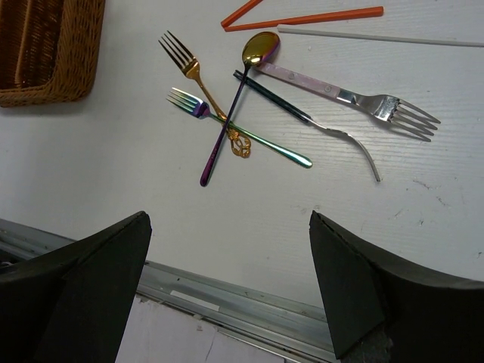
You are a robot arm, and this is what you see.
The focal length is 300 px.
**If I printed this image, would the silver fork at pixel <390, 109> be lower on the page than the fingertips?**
no

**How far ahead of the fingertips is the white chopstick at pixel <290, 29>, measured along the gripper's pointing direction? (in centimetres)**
28.0 centimetres

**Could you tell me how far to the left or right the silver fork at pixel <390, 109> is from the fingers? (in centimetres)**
14.9 centimetres to the right

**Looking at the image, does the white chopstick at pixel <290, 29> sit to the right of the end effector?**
yes

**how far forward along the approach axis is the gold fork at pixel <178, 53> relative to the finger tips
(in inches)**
12.7 inches

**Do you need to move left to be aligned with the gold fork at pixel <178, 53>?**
yes

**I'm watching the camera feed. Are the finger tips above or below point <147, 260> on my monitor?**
above

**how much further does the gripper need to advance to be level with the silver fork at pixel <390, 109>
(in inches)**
6.2 inches

